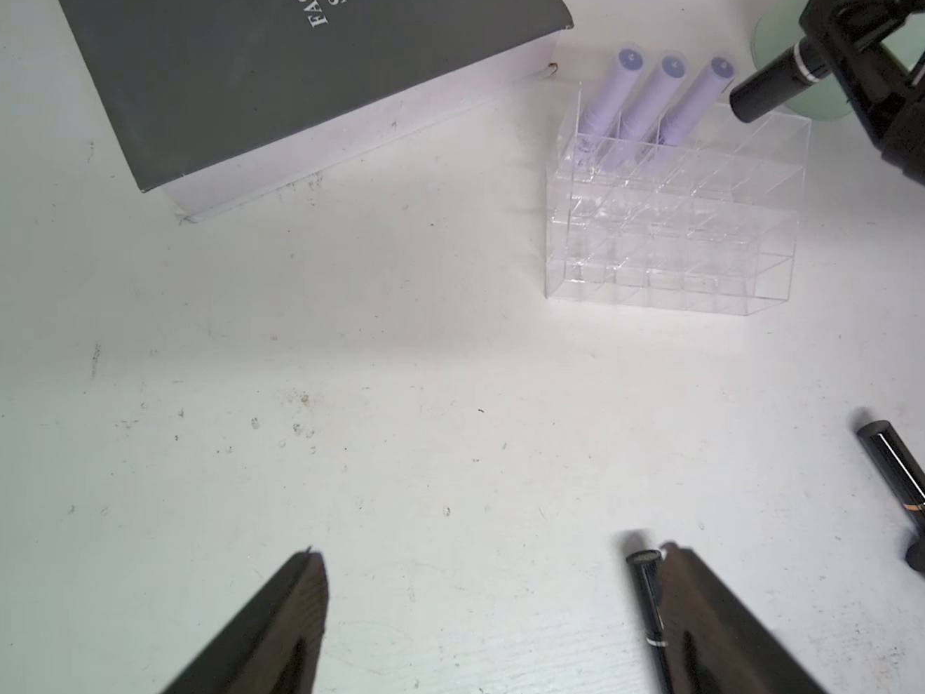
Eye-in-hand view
How far ahead of the fingertips is the black lipstick tube @ [886, 447], measured along the gripper's pointing direction? A rough figure will do. Answer: Something like 169 millimeters.
Fingertips to the organizer @ [675, 260]: how far? A rough figure will do. Answer: Something like 273 millimeters.
For the black lipstick tube @ [886, 447], what's the left/right correction for the gripper? A rough figure will do. Answer: 250 millimeters right, roughly.
